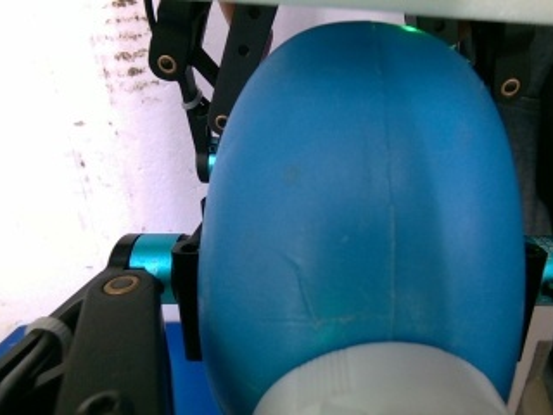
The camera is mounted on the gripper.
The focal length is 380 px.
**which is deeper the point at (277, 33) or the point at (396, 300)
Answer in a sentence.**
The point at (277, 33) lies farther out.

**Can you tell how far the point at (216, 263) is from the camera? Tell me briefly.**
Approximately 7.3 centimetres.

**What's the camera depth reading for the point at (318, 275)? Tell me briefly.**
6.4 centimetres, roughly.

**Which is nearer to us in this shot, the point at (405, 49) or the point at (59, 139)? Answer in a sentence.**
The point at (405, 49) is closest.

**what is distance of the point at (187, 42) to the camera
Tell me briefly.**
Estimated at 15.9 centimetres.

